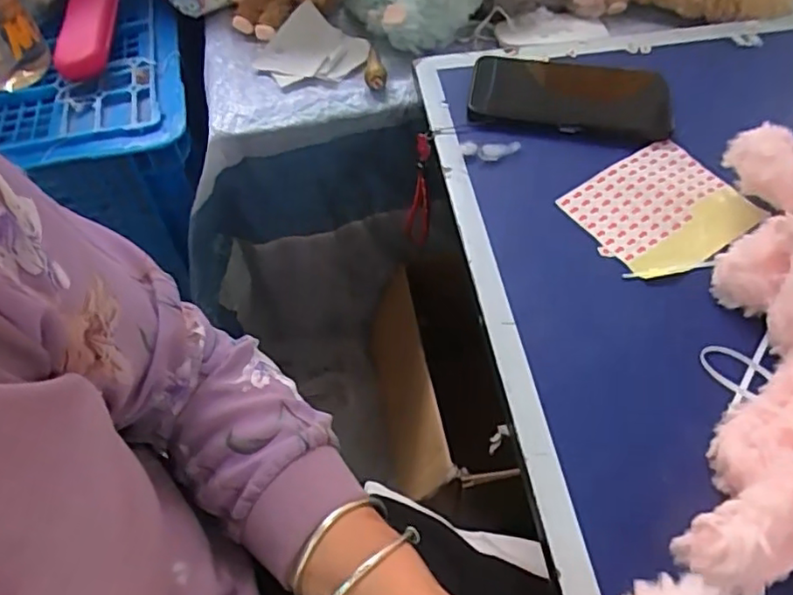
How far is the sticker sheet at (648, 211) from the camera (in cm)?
45.7
